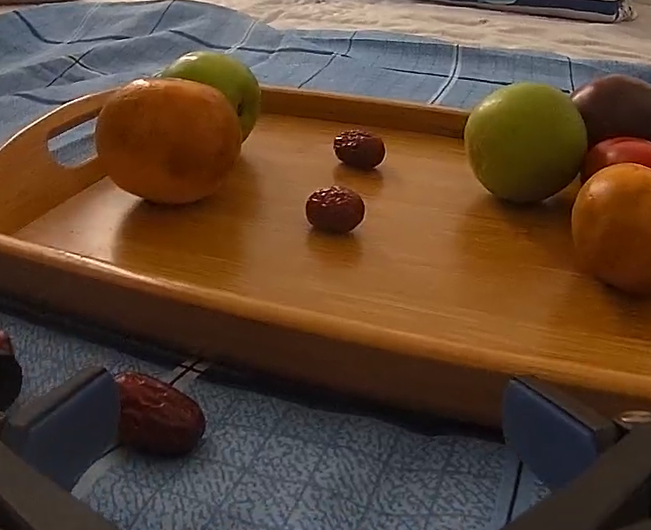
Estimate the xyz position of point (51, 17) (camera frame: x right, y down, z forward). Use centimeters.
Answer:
(-32.8, -29.2, 68.6)

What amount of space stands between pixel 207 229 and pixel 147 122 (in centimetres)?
5.3

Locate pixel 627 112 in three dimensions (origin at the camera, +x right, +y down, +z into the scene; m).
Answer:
(0.154, -0.075, 0.298)

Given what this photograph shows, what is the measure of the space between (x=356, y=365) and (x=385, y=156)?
196 millimetres

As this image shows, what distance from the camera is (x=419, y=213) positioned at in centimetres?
29.7

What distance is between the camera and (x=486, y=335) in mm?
216

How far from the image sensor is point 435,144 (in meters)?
0.375

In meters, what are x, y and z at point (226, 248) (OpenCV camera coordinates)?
(-0.041, -0.007, 0.266)

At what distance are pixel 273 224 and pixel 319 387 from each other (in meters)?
0.107

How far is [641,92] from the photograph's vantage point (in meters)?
0.300

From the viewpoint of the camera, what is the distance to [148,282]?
7.97 inches

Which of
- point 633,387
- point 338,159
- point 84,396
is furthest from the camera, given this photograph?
point 338,159

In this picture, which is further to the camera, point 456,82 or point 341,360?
point 456,82

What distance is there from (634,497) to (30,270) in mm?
209

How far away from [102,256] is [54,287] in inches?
1.68

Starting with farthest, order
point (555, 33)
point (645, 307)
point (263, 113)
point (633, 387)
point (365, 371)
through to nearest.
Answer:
point (555, 33) → point (263, 113) → point (645, 307) → point (365, 371) → point (633, 387)

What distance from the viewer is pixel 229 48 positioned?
23.65 inches

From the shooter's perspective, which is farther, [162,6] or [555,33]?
[555,33]

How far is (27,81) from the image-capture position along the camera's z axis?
51.0 cm

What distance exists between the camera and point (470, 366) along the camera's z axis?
0.573 ft

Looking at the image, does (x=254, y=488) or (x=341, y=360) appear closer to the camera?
(x=254, y=488)

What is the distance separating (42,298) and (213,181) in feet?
0.306

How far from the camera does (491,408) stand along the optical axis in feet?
0.585
